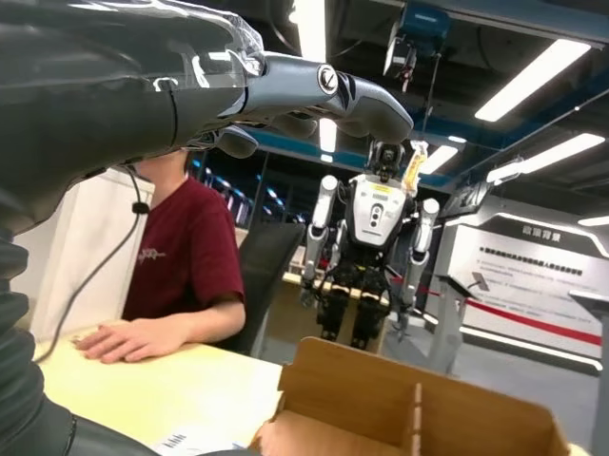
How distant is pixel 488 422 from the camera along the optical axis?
0.866 feet

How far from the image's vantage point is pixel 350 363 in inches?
11.42

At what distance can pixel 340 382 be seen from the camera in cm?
29.3

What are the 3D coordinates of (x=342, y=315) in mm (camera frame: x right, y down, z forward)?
(181, 425, 1977)

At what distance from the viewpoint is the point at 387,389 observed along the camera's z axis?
284 mm

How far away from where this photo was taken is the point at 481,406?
0.870 feet

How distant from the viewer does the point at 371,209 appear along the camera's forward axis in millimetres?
1693

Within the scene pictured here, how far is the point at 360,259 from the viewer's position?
1.85m

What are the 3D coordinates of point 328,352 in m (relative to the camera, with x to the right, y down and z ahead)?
(0.017, 0.090, 0.294)

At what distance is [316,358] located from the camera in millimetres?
297

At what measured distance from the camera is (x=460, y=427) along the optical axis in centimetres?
26.9

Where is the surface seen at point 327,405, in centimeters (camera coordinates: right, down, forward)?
(1.7, 12.9, 29.6)
